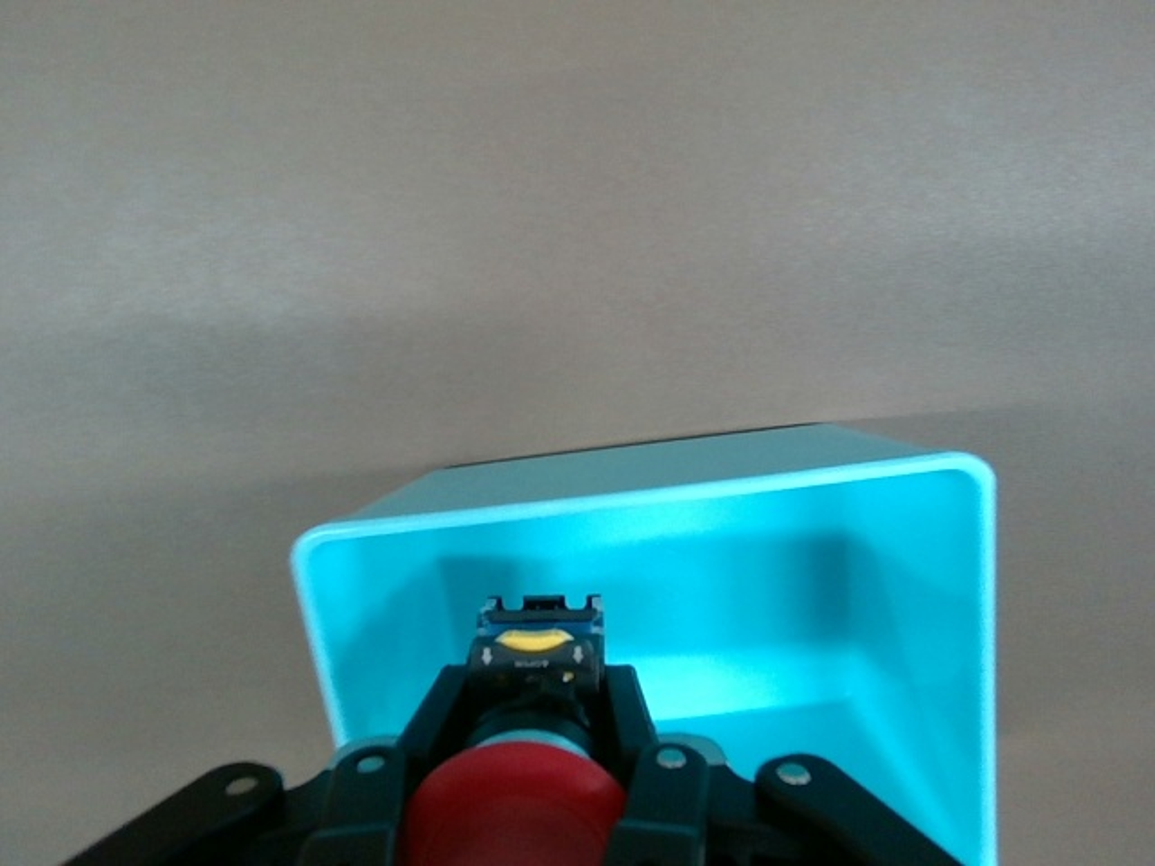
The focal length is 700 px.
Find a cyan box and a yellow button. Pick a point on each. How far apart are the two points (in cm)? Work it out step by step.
Cyan box: at (791, 578), depth: about 21.3 cm
Yellow button: at (524, 641), depth: about 14.4 cm
Gap in the image plane: about 7.6 cm
Depth gap = 21.3 - 14.4 = 6.9 cm
Distance = sqrt(gap in the image plane^2 + depth gap^2) = sqrt(7.6^2 + 6.9^2) = 10.3 cm
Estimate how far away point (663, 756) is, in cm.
11.6
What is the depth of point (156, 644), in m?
0.226
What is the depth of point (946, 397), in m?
0.202
